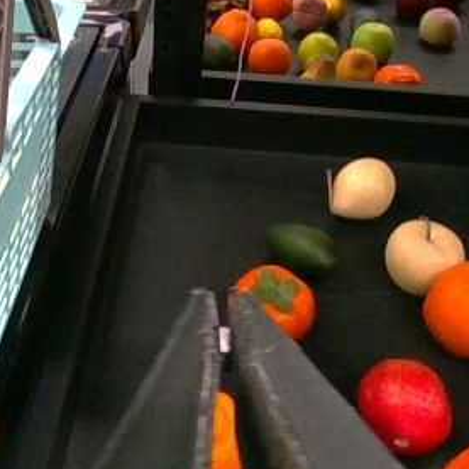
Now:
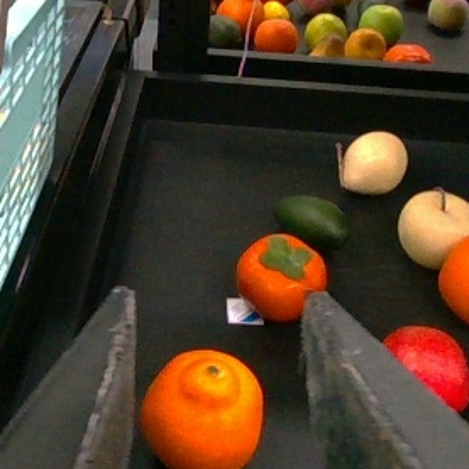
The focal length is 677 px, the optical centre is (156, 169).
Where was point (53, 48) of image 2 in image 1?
[50, 102]
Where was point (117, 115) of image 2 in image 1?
[113, 143]
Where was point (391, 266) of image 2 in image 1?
[379, 293]
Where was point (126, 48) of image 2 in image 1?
[122, 71]
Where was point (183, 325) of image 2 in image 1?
hidden
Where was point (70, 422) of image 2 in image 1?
on the gripper
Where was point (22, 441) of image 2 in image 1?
on the gripper
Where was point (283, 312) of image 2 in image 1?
hidden
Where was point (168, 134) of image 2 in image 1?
[163, 158]
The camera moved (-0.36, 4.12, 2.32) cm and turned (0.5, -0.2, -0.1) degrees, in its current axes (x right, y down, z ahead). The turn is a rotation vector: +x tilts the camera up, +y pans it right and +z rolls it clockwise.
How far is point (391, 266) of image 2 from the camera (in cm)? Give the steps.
Match in image 1: (379, 293)
Lens distortion: small
Corrected for the turn = (379, 293) rotated by (-0.5, 0.2, 0.1) degrees = (382, 300)
Shift in y = 300 - 266 = 34 px
Pixels from centre = 300 - 169 = 131 px
Depth = (focal length * move down - pixels from centre * move ahead) / shift = (677 * 4.12 - 131 * 2.32) / 34 = (2789.24 - 303.92) / 34 = 2485.32 / 34 = 73.1 cm
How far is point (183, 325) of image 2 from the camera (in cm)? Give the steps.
Match in image 1: hidden, so can't triangulate
Depth by eye ~ 65.3 cm
